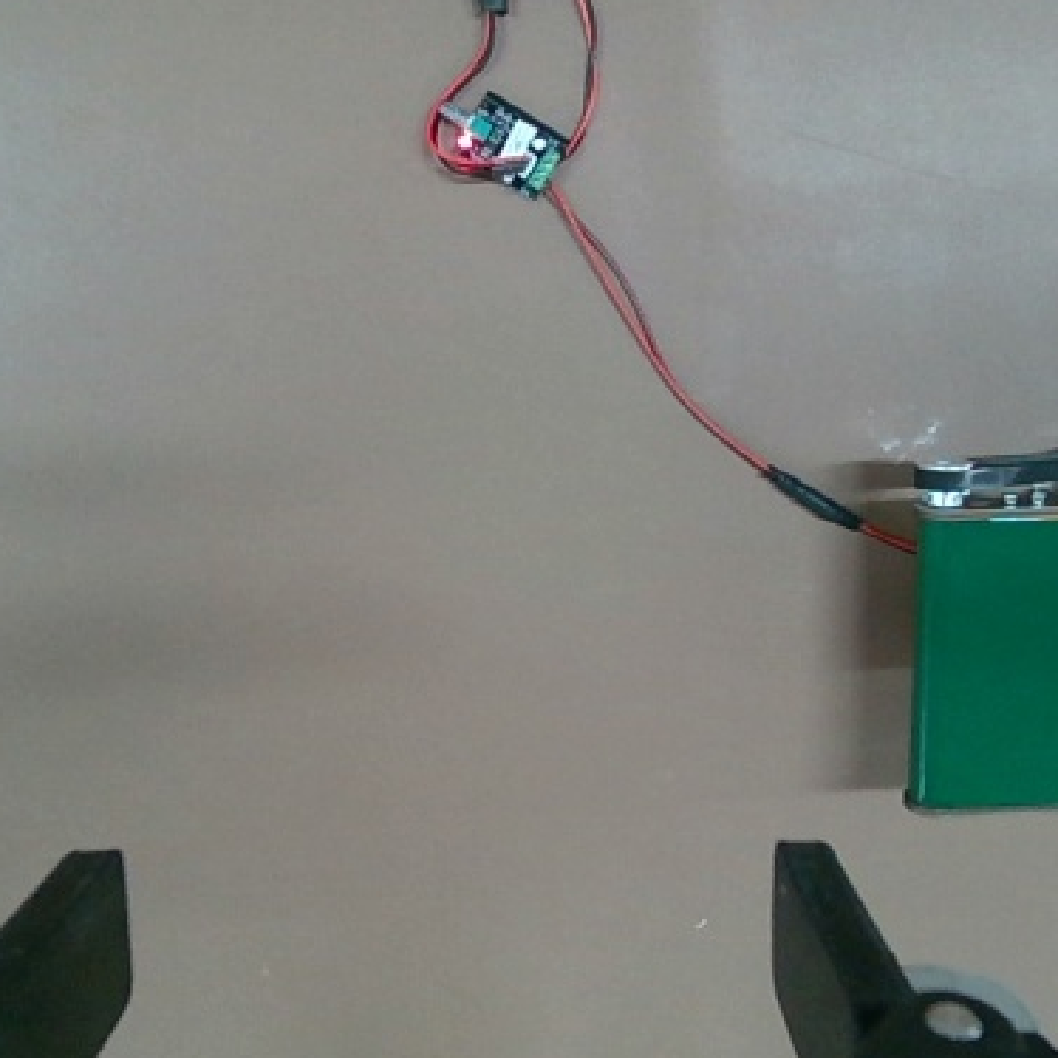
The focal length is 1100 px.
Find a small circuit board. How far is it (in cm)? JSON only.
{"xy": [502, 134], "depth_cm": 55.2}
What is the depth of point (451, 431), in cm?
58.5
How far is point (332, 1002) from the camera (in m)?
0.635
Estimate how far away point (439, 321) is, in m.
0.575
